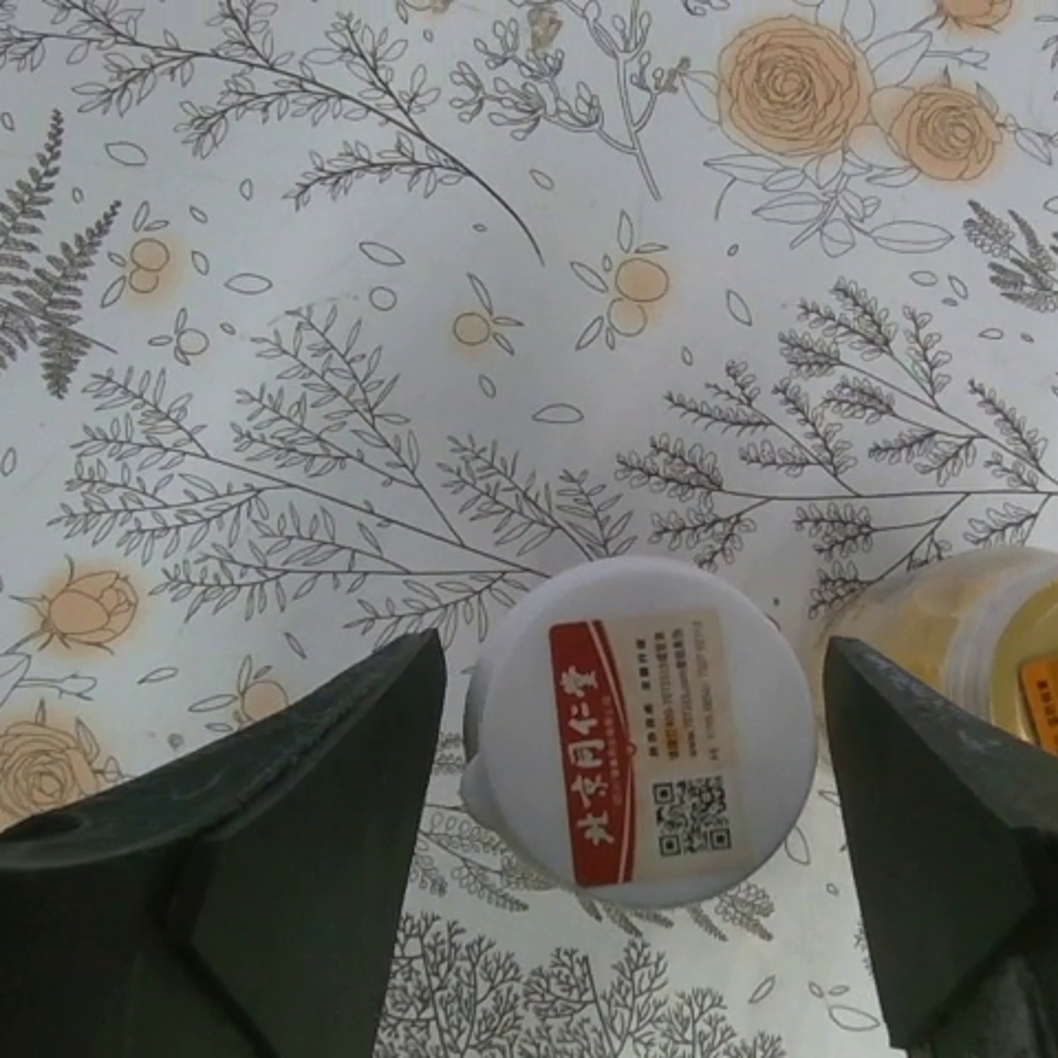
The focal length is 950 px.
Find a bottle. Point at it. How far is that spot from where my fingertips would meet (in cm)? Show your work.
Where the fingertips would meet: at (629, 659), depth: about 14.9 cm
Bottle: at (635, 699), depth: about 11.6 cm
Ahead = object depth - fingertip depth = 11.6 - 14.9 = -3.3 cm
Right of the fingertips: about 0.1 cm
Down from the fingertips: about 0.1 cm
Straight-line distance = sqrt(ahead^2 + right^2 + down^2) = sqrt((-3.3)^2 + 0.1^2 + 0.1^2) = 3.3 cm
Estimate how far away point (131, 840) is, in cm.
6.9
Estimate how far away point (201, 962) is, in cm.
7.4
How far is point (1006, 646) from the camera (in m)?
0.126
